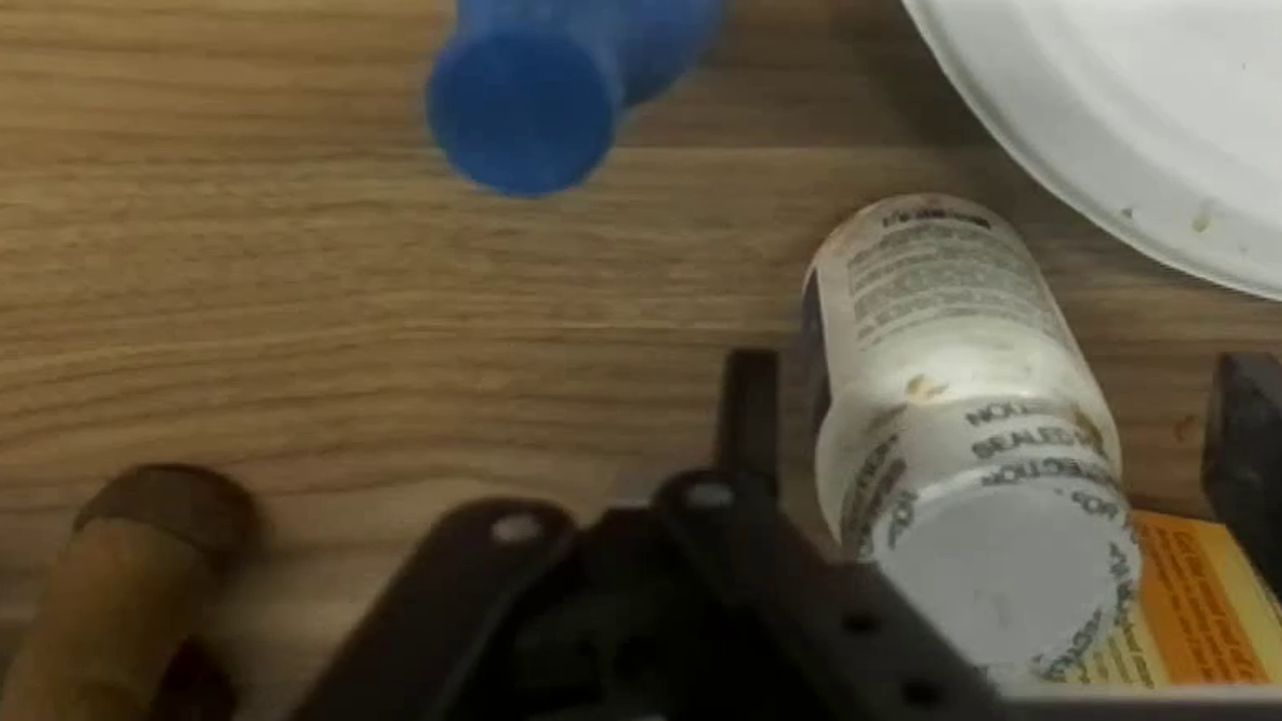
Quick one: is the white bottle under 2.9 cm wide? Write 1 for yes and 0 for no. Answer: 0
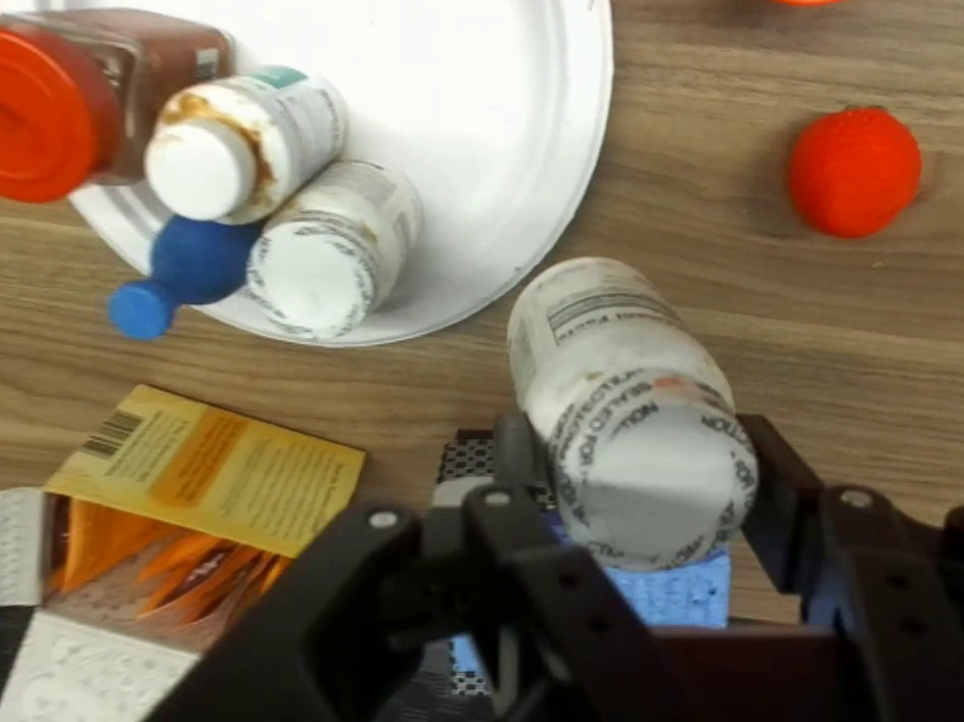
Quick one: is the white pill bottle near <610, 329> under 6.2 cm wide? Write 1 for yes and 0 for no. Answer: 1
